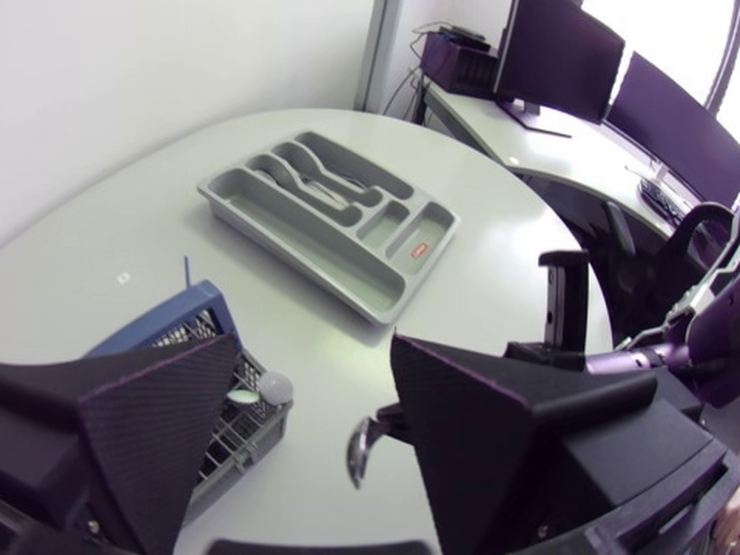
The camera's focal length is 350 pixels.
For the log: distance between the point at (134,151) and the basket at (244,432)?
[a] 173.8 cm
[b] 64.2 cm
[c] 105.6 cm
[b] 64.2 cm
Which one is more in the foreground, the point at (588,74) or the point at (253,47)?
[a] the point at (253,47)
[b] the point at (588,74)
[a] the point at (253,47)
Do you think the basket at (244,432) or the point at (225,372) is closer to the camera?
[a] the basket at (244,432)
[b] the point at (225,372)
[b] the point at (225,372)
